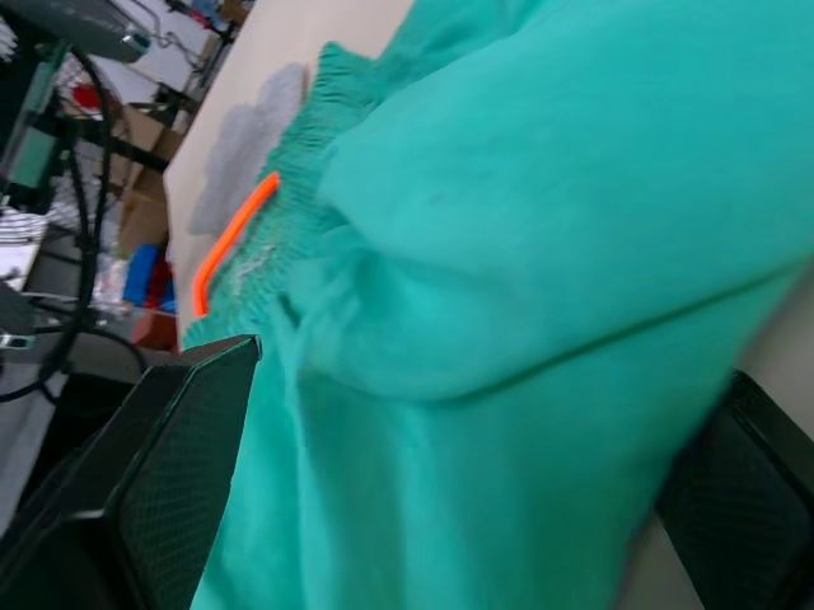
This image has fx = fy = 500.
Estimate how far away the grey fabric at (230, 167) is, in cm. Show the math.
Actual size ≈ 13.5 cm
Edge pixels: (193, 232), (290, 64)
Size in the image = √((290 - 193)² + (232 - 64)²) = 194 px
Distance from the camera = focal length · actual size / size in the image = 500 · 13.5 / 194 = 34.8 cm
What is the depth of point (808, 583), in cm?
5.6
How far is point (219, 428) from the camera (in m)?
0.083
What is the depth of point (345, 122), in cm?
19.1
